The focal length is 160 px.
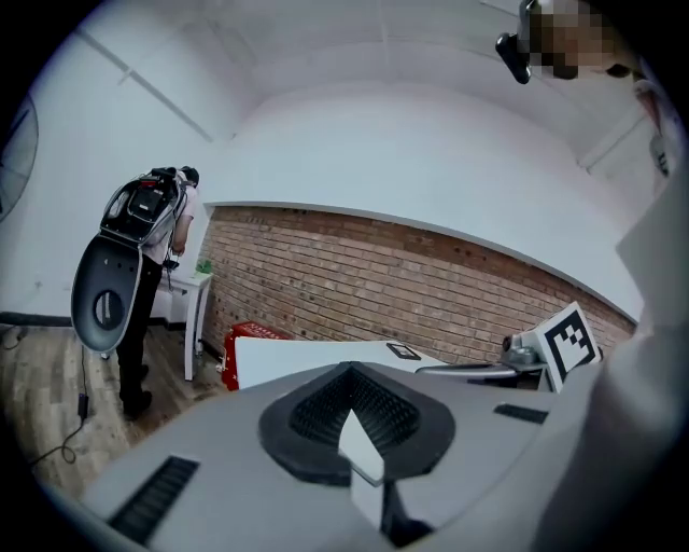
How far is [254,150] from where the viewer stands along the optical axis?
1.231 meters

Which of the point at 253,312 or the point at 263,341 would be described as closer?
the point at 263,341

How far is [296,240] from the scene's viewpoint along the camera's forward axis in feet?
3.718

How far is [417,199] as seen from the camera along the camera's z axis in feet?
2.754

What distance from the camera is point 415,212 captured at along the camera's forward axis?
0.835m

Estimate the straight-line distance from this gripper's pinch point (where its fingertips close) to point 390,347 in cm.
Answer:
70.9

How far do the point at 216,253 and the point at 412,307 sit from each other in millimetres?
1749

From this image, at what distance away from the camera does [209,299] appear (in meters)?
1.285

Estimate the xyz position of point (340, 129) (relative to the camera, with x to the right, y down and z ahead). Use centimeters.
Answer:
(-4.1, -117.2, 102.6)

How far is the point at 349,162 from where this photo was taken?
966mm

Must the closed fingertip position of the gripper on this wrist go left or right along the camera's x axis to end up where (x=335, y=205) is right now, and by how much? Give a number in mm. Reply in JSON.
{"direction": "left", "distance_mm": 73}

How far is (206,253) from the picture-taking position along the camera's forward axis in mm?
1381

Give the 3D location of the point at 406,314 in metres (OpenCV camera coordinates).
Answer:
(0.352, 0.213, 0.904)

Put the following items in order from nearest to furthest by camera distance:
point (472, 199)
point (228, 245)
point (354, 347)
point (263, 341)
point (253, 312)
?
point (263, 341)
point (354, 347)
point (472, 199)
point (253, 312)
point (228, 245)

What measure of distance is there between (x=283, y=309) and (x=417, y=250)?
96.3 cm

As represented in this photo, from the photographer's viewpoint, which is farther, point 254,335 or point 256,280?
point 256,280

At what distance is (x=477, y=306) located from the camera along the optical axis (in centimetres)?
81.2

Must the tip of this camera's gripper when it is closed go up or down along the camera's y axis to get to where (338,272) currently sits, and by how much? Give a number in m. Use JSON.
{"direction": "up", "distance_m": 0.089}

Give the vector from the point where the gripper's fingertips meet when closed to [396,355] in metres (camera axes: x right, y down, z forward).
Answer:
(0.210, 0.280, 0.535)

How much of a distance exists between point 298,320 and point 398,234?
85.9 centimetres

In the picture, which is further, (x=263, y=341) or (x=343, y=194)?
(x=343, y=194)

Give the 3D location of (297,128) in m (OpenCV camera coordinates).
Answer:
(-0.438, -1.354, 1.139)

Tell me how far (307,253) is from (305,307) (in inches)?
14.47

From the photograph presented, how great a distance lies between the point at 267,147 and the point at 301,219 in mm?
883

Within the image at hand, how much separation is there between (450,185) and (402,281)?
661mm

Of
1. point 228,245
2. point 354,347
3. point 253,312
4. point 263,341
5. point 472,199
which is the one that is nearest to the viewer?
point 263,341

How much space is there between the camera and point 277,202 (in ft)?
3.516
